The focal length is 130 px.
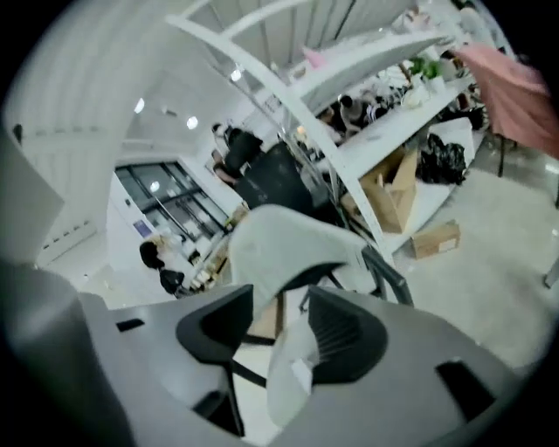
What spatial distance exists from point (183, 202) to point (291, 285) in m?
5.315

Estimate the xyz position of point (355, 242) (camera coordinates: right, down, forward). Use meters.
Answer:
(0.165, 0.046, 0.264)

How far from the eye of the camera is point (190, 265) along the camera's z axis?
2.719m

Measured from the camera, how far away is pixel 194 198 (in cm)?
485.1

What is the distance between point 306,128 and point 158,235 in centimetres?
332.9

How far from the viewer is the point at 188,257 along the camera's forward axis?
9.319ft

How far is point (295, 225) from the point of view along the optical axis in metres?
0.374

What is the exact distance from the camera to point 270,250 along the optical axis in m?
0.447

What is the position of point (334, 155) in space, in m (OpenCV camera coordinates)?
(0.195, -0.240, 0.431)

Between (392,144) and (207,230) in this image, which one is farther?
(207,230)

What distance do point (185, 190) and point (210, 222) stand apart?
1.710 meters

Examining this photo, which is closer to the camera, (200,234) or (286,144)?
(286,144)

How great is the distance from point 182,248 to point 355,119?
14.349 feet

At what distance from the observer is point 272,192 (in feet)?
2.985

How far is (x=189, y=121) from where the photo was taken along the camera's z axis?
4131mm

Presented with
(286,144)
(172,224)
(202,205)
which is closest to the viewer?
(286,144)

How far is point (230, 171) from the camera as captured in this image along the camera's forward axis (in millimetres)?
927

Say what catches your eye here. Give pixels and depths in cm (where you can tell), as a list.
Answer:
- chair [288, 240]: 41.5 cm
- white box [299, 373]
